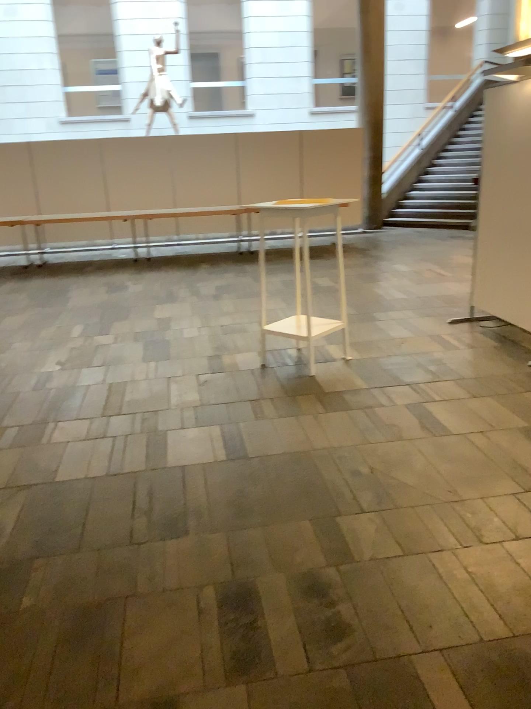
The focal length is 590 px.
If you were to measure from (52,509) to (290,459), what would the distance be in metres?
1.16

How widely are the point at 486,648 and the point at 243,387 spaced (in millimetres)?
2449

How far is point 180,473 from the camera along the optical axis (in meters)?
2.95

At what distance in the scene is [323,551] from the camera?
7.64 ft

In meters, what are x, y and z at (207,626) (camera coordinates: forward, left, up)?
(1.98, 0.20, -0.92)

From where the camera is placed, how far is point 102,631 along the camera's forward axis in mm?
1981

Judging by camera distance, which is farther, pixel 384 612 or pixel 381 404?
pixel 381 404

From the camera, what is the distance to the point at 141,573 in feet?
7.40

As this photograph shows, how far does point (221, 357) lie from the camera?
4.66 metres

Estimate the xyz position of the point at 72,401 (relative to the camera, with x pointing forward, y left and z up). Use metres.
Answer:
(3.93, 1.30, -0.33)

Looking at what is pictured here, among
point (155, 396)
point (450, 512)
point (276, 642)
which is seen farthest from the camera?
point (155, 396)

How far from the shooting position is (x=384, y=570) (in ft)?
7.22

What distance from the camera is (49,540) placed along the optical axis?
247cm

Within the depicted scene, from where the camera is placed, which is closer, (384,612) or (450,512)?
(384,612)

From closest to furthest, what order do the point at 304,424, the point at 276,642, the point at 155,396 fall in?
the point at 276,642 → the point at 304,424 → the point at 155,396

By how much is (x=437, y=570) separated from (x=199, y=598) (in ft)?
2.89

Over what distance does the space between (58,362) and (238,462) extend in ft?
7.55

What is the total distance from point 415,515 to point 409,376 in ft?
5.48

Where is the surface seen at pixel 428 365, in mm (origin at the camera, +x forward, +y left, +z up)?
(4250, -1168, -95)

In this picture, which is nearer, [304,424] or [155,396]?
[304,424]

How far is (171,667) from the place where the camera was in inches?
72.0

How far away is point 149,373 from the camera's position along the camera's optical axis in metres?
4.39

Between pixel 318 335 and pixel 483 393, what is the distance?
5.25ft
